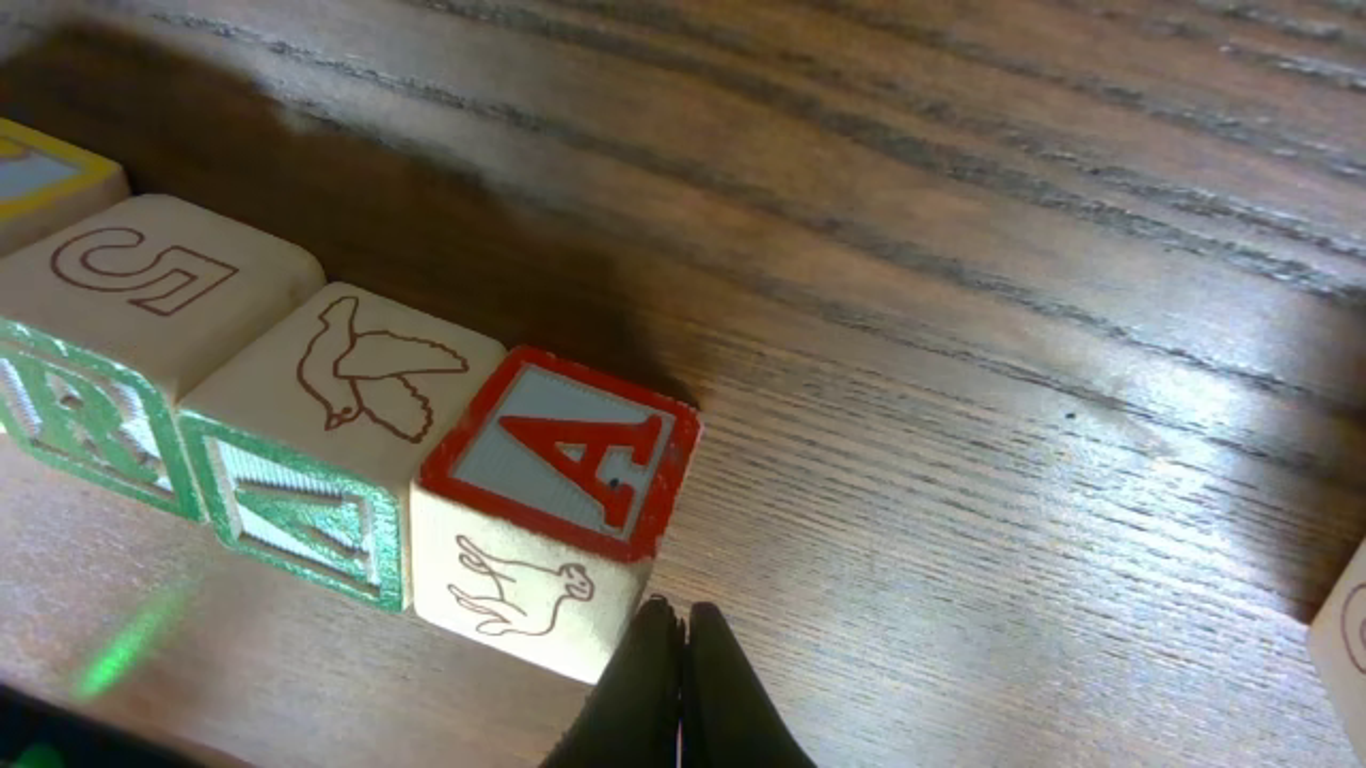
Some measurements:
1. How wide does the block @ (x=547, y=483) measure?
Approximately 29 mm.
